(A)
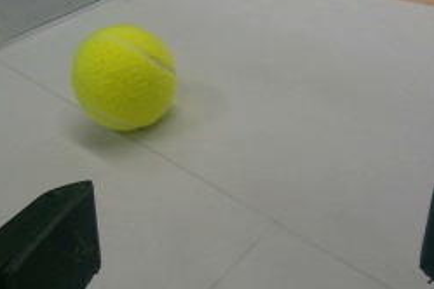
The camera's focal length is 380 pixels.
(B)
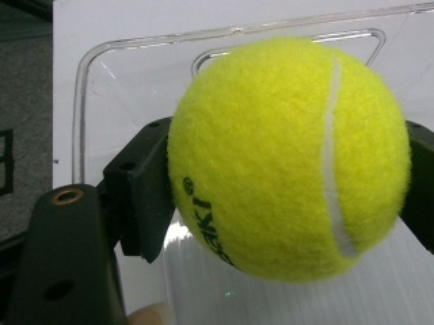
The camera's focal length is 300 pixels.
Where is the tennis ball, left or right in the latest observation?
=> Right.
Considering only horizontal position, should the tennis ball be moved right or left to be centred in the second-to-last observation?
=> Right.
